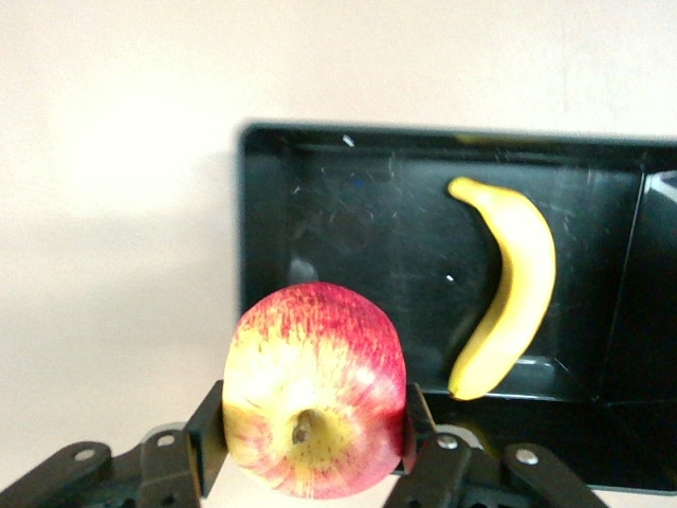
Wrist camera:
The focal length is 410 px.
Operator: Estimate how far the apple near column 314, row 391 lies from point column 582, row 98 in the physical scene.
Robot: around 32.5 centimeters
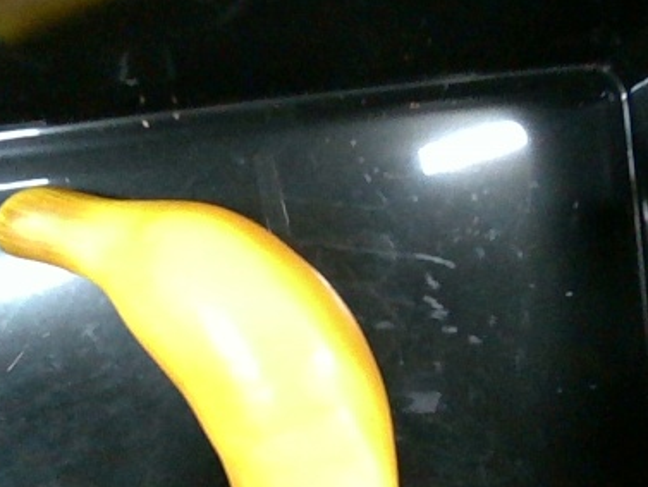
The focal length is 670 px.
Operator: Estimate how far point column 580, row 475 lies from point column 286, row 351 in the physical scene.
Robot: around 9.3 centimeters
